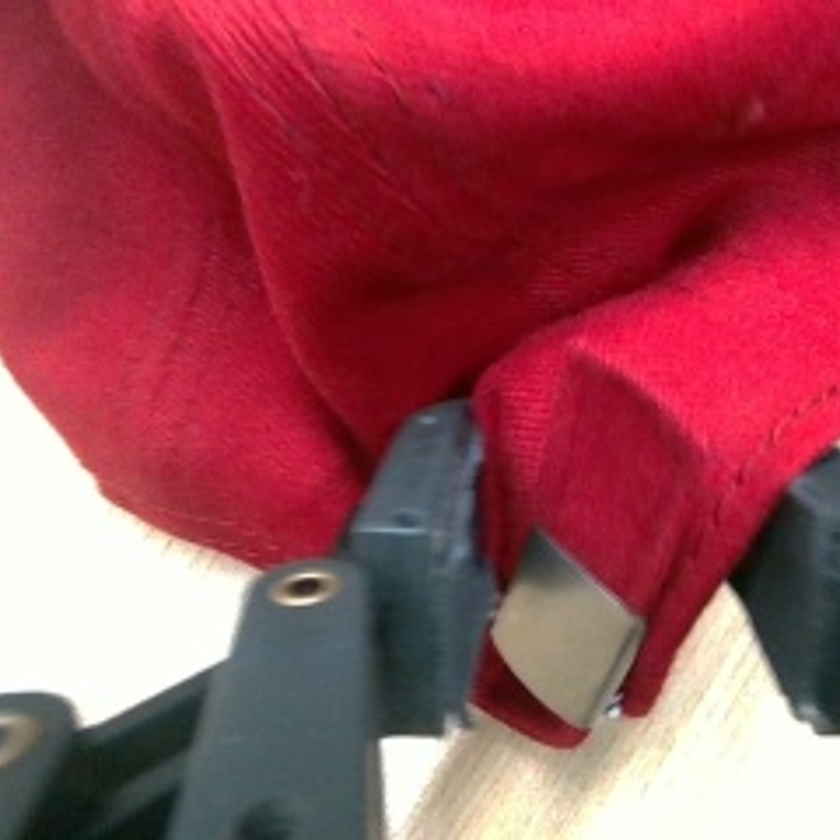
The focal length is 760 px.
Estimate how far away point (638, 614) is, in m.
0.081
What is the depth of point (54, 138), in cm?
11.3
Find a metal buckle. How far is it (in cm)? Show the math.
Location: (565, 628)
Edge pixels: (508, 588), (619, 684)
Size in pixels = √((619 − 508)² + (684 − 588)²) = 147 px
Actual size ≈ 1.7 cm
Distance from the camera = focal length × actual size ÷ size in pixels = 760 × 1.7 ÷ 147 = 8.8 cm
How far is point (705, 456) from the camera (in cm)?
7.4
